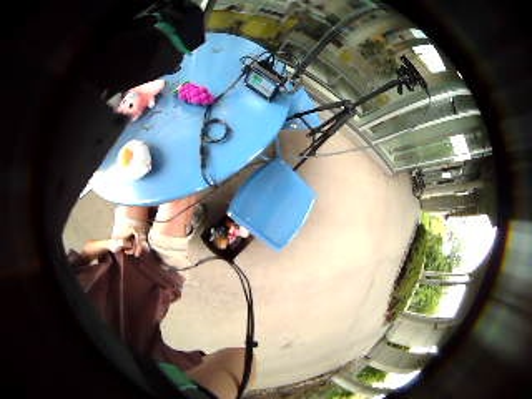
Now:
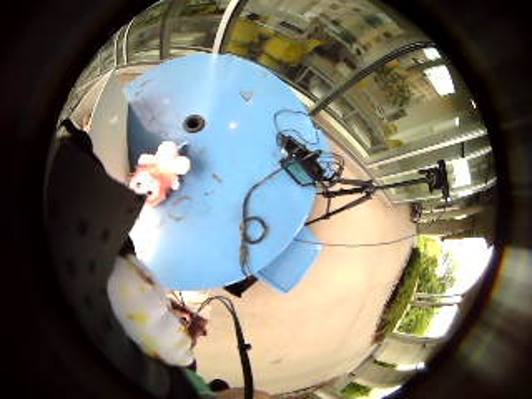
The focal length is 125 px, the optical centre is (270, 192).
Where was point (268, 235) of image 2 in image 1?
[230, 138]
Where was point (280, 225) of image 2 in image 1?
[244, 133]
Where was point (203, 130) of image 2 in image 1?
[180, 71]
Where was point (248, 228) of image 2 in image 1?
[209, 130]
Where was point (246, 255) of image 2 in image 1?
[206, 157]
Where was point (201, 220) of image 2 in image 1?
[167, 127]
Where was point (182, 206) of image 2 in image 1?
[153, 119]
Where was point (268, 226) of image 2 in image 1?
[230, 130]
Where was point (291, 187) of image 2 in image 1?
[258, 102]
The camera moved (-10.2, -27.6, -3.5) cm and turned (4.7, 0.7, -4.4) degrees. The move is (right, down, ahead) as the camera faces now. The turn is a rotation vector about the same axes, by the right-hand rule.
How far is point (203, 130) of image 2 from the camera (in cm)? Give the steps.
In image 1: (180, 71)
Lens distortion: too large to triangulate
Estimated depth ≈ 35.0 cm
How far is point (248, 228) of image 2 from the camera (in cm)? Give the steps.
In image 1: (209, 130)
Lens distortion: too large to triangulate
Estimated depth ≈ 37.7 cm
